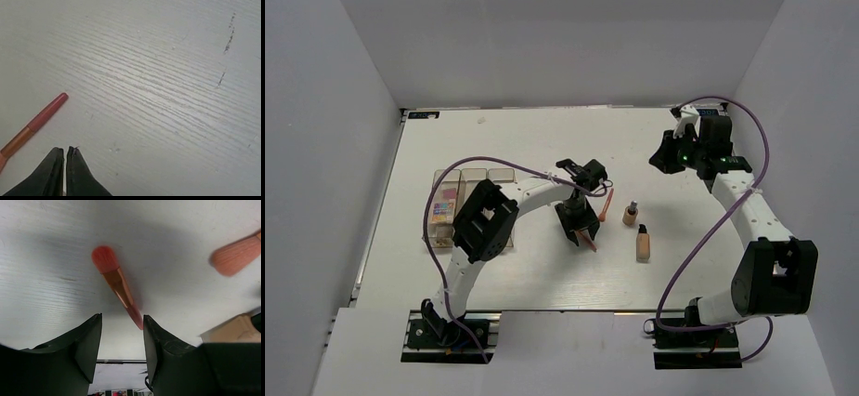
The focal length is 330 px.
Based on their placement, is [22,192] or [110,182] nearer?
[22,192]

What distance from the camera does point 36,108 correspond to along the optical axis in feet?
1.091

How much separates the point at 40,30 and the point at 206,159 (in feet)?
0.689

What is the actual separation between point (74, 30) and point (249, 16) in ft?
0.540

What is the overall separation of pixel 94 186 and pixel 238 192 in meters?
0.234

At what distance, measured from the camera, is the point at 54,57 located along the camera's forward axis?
0.338 meters

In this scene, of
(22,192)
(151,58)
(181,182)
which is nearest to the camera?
(22,192)

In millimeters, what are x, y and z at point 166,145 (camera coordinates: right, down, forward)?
(33, 44, 312)

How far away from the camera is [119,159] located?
315 millimetres

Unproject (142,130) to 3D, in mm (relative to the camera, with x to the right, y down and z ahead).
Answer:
(10, 31, 317)

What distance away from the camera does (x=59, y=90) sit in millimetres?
333

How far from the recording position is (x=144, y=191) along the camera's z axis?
0.308 m

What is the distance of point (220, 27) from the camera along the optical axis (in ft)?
1.062

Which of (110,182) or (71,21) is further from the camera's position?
(71,21)

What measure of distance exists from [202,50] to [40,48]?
161 millimetres

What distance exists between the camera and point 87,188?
9.5 cm

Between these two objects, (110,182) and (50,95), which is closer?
(110,182)

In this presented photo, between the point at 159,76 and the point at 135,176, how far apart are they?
0.319 feet

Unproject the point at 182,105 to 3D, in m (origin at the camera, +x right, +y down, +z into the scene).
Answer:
(0.046, 0.008, 0.317)

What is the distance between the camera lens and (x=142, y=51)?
1.078 ft

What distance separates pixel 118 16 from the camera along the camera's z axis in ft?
1.107

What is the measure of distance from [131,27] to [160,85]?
0.213 ft

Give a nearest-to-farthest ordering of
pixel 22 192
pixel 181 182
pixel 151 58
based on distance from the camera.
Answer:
1. pixel 22 192
2. pixel 181 182
3. pixel 151 58
